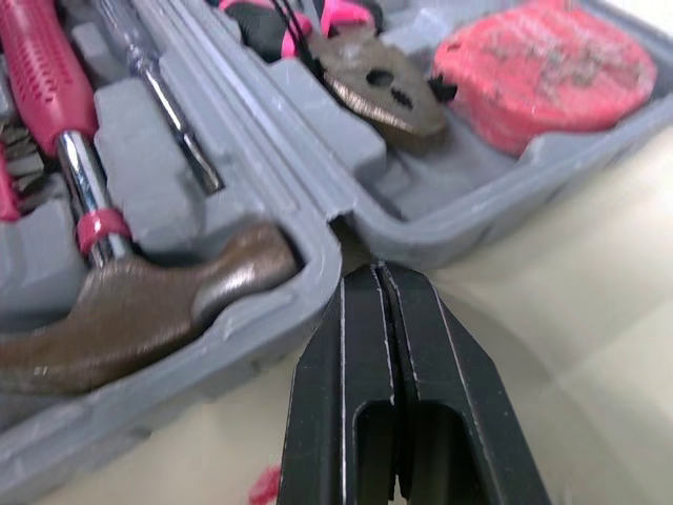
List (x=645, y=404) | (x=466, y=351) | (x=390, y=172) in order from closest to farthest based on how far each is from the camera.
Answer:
(x=466, y=351) → (x=645, y=404) → (x=390, y=172)

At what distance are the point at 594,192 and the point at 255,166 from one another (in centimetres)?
9.4

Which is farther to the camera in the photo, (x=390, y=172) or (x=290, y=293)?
(x=390, y=172)

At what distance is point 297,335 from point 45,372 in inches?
1.91

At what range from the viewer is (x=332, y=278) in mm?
87

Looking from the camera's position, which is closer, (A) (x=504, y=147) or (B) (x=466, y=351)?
(B) (x=466, y=351)

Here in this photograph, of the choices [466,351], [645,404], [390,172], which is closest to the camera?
[466,351]

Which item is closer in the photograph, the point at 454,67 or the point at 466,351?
the point at 466,351

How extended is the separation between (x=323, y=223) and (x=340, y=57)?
0.202ft

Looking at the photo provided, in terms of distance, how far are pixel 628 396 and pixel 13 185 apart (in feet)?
0.514

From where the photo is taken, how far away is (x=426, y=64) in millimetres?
132

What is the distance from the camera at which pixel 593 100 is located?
0.361 feet

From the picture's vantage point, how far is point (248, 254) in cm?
9.2

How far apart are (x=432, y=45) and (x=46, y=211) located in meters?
0.123

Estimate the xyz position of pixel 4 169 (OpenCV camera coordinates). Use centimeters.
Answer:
(-9.0, -2.2, 10.8)

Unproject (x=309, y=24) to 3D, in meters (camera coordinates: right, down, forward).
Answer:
(-0.010, -0.075, 0.135)

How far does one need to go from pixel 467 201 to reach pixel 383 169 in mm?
24

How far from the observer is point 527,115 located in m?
0.110

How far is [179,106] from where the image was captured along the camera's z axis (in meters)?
0.124

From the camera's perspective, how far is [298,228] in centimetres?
9.5

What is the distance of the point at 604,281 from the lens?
10.1 cm

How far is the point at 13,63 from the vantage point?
137mm

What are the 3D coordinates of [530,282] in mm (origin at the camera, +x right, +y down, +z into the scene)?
(47, 8, 101)
